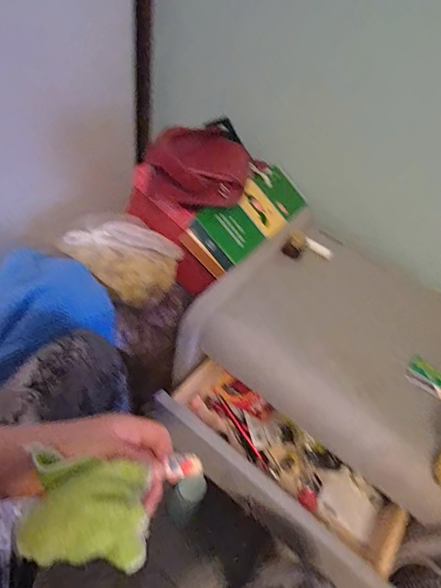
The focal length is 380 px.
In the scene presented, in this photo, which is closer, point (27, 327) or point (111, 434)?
point (111, 434)

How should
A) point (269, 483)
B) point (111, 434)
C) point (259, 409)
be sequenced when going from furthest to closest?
point (259, 409)
point (269, 483)
point (111, 434)

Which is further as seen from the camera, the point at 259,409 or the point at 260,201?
the point at 260,201

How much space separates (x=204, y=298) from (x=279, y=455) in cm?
29.6

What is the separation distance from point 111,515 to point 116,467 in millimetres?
44

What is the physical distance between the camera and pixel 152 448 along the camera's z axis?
35.2cm

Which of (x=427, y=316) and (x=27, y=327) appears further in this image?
(x=427, y=316)

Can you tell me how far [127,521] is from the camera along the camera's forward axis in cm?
26.1

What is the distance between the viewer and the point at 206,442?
55.9cm

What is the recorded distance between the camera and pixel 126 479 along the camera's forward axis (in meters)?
0.29

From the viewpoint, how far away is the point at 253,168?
2.443 feet

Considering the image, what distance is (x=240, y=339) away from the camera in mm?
598

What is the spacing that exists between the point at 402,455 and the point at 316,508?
173mm

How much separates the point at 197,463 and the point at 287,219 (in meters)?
0.54

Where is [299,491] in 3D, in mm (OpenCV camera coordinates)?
(128, 319, 607)

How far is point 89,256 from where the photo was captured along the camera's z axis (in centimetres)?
72.7

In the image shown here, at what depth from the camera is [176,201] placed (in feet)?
2.15

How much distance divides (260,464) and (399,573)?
0.784 ft

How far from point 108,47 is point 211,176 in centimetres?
58.4

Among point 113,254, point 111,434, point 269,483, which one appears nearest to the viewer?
point 111,434

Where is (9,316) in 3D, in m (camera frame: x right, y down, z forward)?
(-0.328, 0.034, 0.582)

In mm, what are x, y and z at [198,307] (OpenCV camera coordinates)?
(-34, 22, 593)

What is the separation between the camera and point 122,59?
101.2 cm
